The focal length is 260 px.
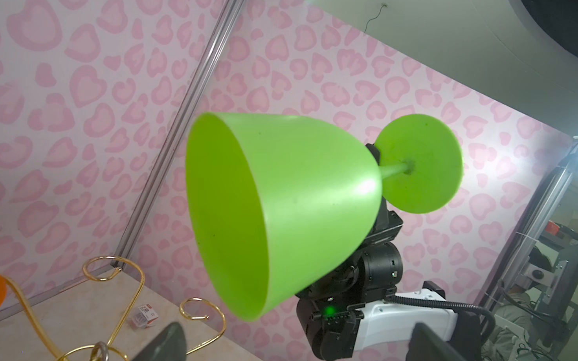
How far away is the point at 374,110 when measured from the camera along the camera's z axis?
2.569ft

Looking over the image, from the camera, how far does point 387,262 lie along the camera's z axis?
1.096 ft

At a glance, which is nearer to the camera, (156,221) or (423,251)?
(423,251)

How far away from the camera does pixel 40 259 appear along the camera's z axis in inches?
22.95

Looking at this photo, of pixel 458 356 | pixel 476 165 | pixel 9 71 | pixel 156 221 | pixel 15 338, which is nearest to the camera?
pixel 458 356

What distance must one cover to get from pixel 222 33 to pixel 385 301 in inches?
30.67

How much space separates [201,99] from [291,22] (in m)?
0.347

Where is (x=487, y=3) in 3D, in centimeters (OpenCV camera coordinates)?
(136.1, -113.0, 180.1)

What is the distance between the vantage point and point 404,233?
773 millimetres

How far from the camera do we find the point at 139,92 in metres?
0.635

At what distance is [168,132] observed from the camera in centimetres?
80.7

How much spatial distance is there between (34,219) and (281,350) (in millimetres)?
699

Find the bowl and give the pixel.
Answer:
[295,204]

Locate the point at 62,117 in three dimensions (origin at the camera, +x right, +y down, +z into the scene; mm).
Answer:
(-415, -107, 495)

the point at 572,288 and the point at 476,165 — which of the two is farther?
the point at 476,165

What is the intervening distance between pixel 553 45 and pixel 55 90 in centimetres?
272.3

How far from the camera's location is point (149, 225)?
85.2 cm

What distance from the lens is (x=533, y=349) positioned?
0.633m
